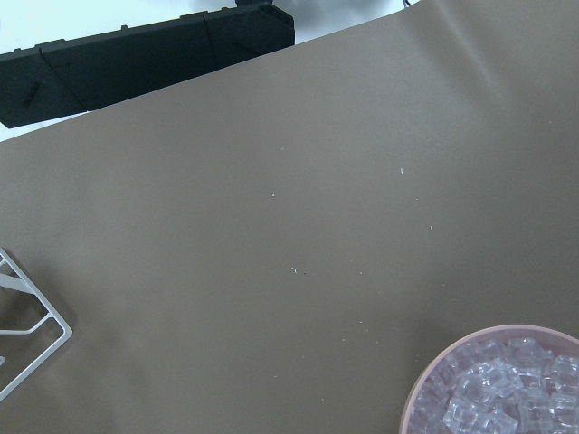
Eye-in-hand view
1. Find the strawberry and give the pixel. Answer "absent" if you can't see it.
absent
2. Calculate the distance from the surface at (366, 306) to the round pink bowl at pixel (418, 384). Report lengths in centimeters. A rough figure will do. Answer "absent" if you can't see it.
12
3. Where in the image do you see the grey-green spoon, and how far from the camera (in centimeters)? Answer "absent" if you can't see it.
absent
